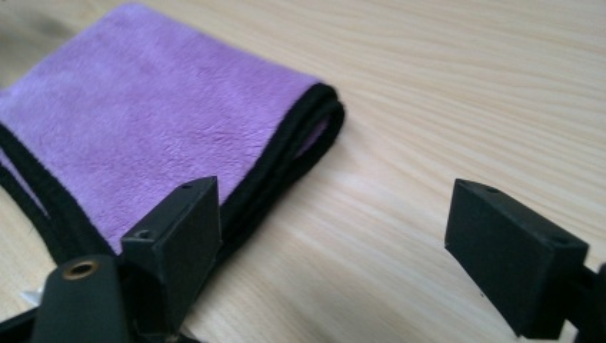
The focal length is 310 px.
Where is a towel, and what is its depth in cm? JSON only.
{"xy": [150, 109], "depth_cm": 19.2}
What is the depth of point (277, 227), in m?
0.153
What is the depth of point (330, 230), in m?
0.150
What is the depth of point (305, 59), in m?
0.234
